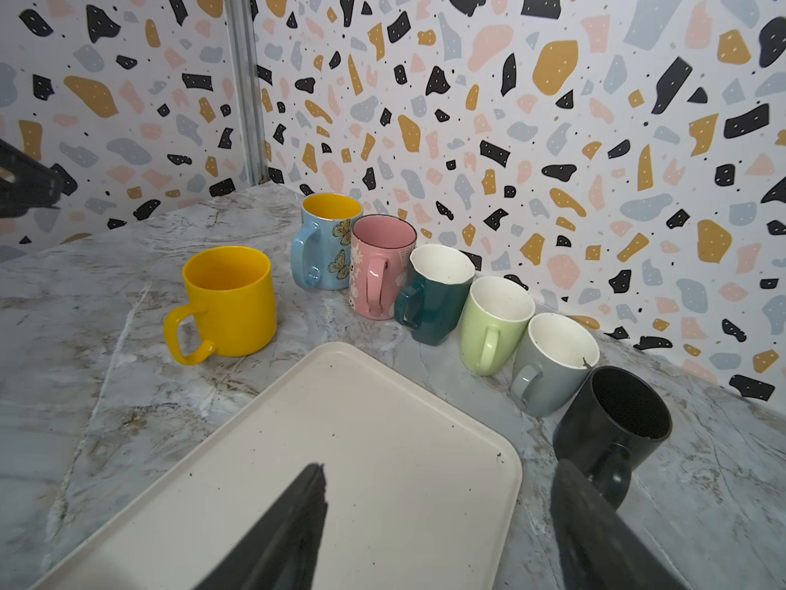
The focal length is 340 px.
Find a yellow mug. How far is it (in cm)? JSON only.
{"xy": [226, 273], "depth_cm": 39.1}
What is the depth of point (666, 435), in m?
0.307
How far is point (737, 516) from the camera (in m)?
0.366
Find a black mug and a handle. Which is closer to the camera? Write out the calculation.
Black mug: at (614, 426), depth: about 30.7 cm
Handle: at (305, 273), depth: about 46.6 cm
Depths: 30.7 < 46.6
Answer: black mug
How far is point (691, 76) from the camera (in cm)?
41.9
